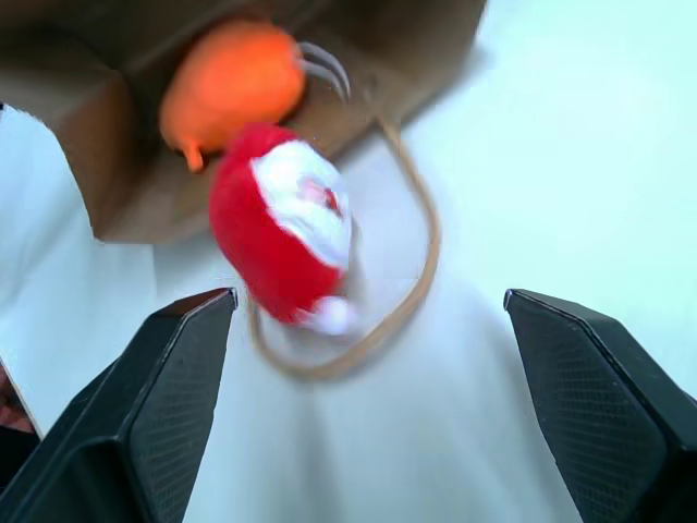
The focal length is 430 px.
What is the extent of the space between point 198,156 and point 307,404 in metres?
0.129

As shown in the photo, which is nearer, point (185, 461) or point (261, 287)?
point (185, 461)

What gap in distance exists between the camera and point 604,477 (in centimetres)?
6.5

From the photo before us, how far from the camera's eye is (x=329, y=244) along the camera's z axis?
0.458ft

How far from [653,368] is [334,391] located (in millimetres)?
102

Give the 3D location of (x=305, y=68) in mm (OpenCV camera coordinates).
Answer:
(-19, -96, 214)

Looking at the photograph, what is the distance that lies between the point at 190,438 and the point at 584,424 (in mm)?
66

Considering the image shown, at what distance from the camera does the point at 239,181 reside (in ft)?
0.457

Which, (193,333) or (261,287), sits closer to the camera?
(193,333)

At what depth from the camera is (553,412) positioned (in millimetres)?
80

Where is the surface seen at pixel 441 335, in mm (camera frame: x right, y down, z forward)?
(32, 24, 141)

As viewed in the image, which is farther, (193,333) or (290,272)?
(290,272)

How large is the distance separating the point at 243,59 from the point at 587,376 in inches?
7.43

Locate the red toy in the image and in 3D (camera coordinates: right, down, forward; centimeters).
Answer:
(281, 234), at (-1.9, -0.8, 13.6)

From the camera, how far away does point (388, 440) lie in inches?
5.28

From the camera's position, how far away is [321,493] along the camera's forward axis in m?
0.135

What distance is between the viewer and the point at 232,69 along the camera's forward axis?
0.641 feet

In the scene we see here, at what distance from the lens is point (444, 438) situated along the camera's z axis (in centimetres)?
12.7
